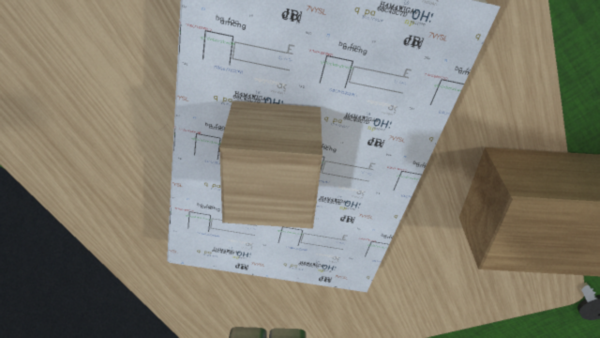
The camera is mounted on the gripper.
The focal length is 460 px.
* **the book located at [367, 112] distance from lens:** 233 mm.
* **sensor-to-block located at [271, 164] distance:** 199 mm.
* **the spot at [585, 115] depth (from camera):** 265 mm.
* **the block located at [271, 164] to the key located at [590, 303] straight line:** 307 mm.
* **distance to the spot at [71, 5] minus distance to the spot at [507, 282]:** -121 mm.
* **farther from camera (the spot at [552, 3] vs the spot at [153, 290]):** The spot at [153, 290].
